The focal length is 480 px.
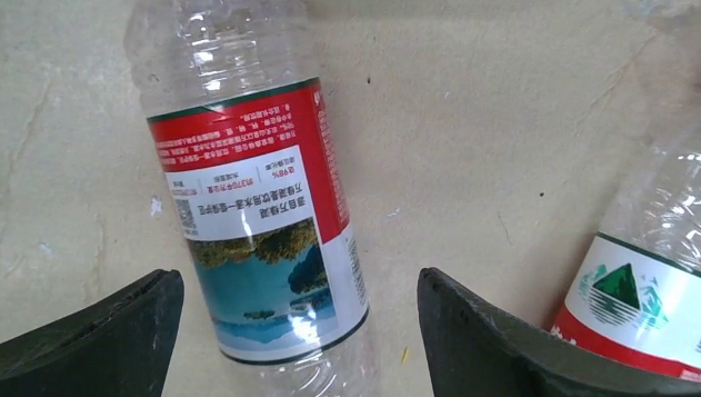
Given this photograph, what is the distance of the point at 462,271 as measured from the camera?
9.60 inches

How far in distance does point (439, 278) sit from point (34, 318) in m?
0.182

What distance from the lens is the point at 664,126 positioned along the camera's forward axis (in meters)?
0.251

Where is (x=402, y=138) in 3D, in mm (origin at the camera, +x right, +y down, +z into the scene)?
(24, -27, 222)

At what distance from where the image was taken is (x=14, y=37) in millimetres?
178

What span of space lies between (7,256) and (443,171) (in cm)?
19.8

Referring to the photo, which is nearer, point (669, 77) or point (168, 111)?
point (168, 111)

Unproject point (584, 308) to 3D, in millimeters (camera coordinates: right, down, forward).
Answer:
(107, 50, 224)

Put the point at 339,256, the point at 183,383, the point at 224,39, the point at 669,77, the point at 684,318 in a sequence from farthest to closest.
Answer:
the point at 669,77, the point at 183,383, the point at 684,318, the point at 339,256, the point at 224,39

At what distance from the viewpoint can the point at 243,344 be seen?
16.5 cm

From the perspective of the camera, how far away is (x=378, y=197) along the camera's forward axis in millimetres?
225

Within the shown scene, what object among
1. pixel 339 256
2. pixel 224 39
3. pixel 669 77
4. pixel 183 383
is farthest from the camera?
pixel 669 77

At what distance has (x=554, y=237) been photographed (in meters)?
0.251

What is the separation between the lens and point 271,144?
0.488 ft

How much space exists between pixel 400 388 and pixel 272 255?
13.6cm

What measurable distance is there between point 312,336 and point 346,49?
0.395 ft

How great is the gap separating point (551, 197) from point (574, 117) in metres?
0.040

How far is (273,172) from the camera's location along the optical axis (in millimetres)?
150

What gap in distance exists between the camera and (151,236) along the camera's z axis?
20.6 cm

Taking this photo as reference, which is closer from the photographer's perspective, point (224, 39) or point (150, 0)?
point (224, 39)

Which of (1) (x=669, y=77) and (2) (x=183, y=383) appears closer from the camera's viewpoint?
(2) (x=183, y=383)

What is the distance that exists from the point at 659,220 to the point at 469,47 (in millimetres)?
112

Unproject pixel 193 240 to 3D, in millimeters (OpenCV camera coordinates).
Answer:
(-53, 14, 158)
